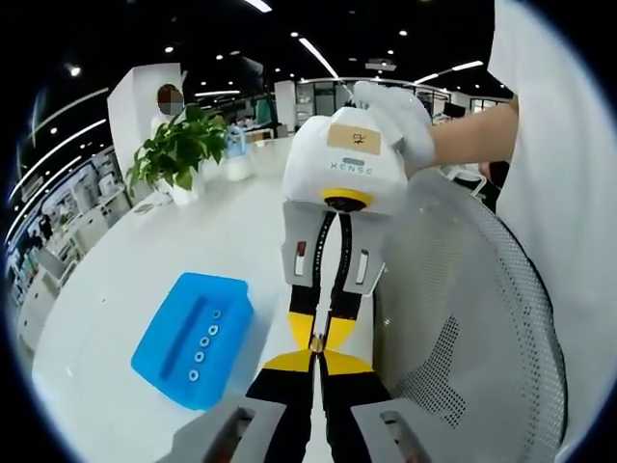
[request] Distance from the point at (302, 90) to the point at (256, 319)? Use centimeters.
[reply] 591.9
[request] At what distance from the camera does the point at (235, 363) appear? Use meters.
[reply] 0.208
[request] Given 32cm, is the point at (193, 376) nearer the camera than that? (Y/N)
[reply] Y.
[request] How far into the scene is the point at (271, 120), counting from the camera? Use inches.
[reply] 58.7
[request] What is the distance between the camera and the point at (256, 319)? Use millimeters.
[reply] 258
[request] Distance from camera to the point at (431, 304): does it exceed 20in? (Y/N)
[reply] N.
